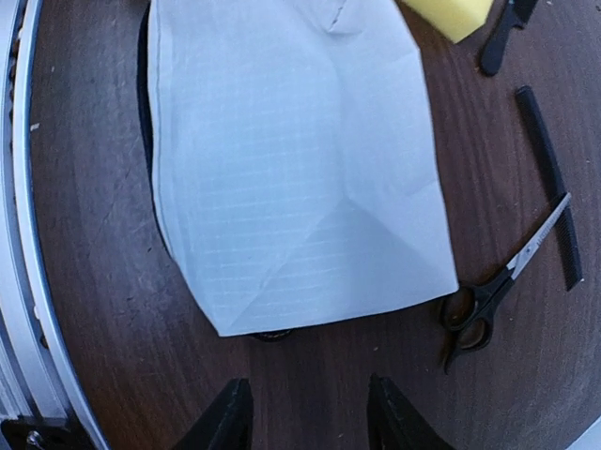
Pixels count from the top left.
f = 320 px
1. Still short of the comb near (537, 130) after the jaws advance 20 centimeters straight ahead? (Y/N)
N
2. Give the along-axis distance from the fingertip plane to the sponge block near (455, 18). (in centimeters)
12.0 centimeters
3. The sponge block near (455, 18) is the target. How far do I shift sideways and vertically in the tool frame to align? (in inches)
right: 3.4 inches / up: 5.5 inches
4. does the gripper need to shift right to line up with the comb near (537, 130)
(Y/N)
Y
